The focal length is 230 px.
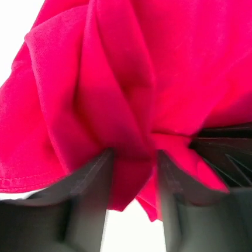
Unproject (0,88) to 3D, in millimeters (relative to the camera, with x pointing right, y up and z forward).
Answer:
(-77, 23, 146)

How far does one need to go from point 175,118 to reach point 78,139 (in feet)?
0.24

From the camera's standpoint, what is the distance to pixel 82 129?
137 mm

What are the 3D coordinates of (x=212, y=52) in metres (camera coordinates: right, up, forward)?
(0.058, 0.050, 0.149)

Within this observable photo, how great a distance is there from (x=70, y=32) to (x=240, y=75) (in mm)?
127

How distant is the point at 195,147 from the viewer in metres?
0.19

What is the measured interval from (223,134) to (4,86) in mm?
162

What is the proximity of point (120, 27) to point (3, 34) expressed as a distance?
85 millimetres

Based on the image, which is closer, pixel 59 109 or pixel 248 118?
pixel 59 109

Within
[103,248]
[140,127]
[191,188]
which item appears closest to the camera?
[191,188]

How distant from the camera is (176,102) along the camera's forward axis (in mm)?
161

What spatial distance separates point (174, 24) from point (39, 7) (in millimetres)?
87

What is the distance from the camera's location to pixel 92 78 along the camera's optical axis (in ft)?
0.41

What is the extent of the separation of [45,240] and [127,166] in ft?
0.30

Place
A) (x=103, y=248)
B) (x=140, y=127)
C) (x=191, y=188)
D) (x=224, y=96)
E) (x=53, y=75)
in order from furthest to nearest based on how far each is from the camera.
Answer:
(x=103, y=248)
(x=224, y=96)
(x=140, y=127)
(x=53, y=75)
(x=191, y=188)

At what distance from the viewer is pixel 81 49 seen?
12.6 centimetres

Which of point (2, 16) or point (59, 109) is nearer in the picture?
point (59, 109)

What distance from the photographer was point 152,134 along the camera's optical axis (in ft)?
0.53

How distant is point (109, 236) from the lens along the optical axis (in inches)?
9.92

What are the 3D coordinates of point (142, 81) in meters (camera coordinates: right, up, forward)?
(0.010, 0.025, 0.129)

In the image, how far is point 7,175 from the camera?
0.506 ft

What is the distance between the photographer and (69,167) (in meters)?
0.14

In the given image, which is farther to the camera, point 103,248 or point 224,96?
point 103,248
